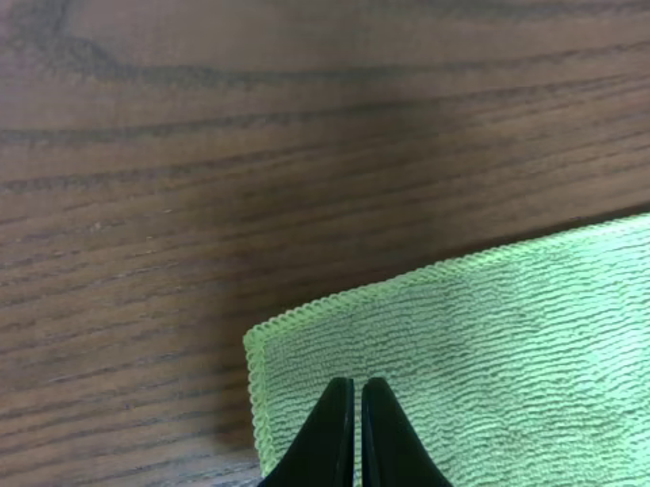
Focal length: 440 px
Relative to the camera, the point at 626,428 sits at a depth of 12.5 cm.
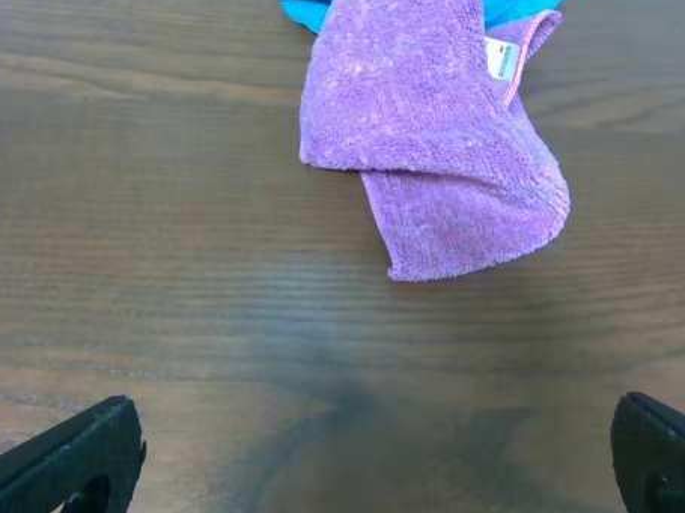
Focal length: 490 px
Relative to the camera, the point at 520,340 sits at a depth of 22.4 cm.
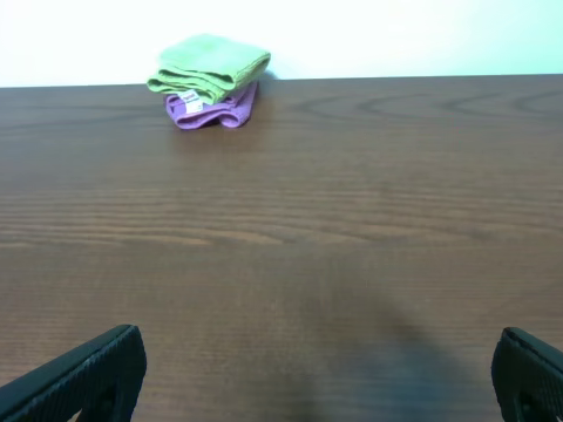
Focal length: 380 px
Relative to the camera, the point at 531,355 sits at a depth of 7.5 cm.
